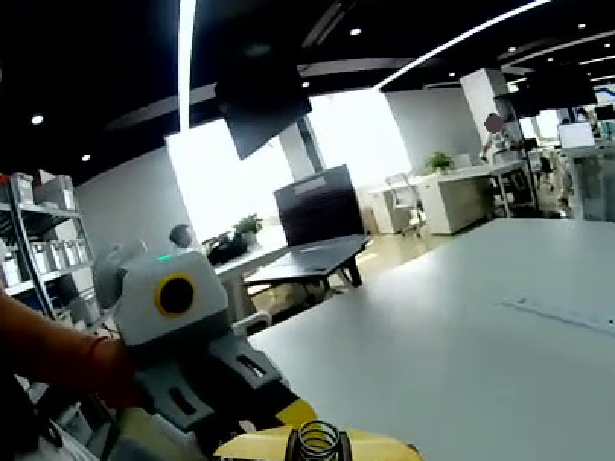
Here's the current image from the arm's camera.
(1) From where this photo was taken, how far away is the surface at (442, 190)?
Solution: 3.73 m
(2) what depth is the surface at (498, 337) at
Solution: 0.45 m
(3) Please tell me the depth of the surface at (454, 201) as seen from the camera.
Solution: 3.78 m
(4) Camera distance of the surface at (137, 263)?
Solution: 0.18 m
